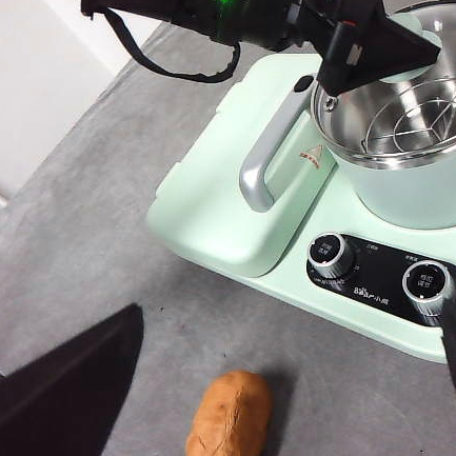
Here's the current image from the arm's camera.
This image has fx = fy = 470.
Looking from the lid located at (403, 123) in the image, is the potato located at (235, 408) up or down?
down
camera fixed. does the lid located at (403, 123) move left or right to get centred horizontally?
left
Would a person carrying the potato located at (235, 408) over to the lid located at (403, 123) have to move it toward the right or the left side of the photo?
right
